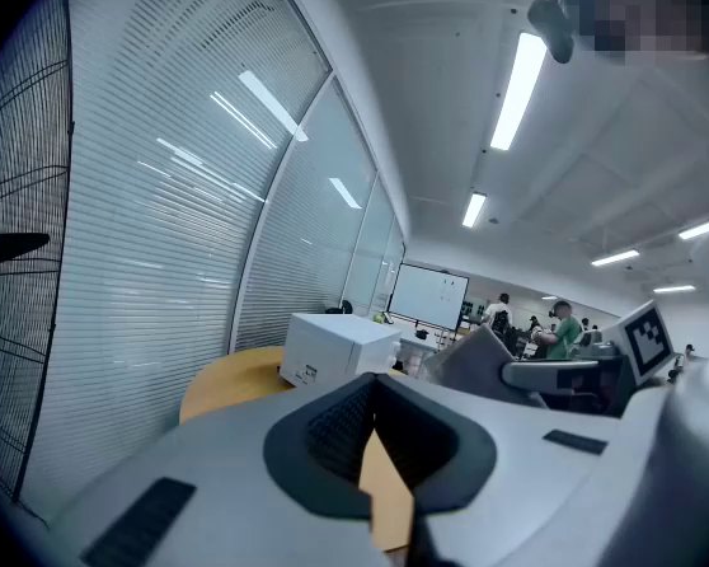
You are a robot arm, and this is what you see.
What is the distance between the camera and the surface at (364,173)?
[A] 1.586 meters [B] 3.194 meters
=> A
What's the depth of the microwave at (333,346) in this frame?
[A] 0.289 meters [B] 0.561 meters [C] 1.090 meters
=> B
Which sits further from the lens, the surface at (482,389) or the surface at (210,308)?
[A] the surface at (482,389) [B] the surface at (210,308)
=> B
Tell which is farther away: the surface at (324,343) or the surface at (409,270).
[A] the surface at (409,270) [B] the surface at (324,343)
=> A
